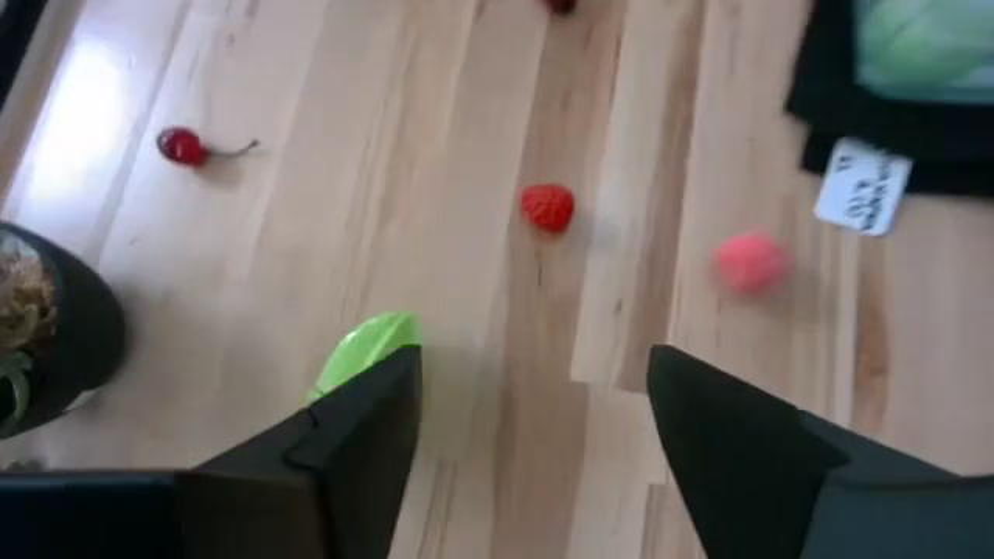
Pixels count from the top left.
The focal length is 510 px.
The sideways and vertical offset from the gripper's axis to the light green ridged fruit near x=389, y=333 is 6.0 centimetres to the left and 4.1 centimetres down.
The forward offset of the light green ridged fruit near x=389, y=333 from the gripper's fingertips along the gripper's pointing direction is 10.5 centimetres.
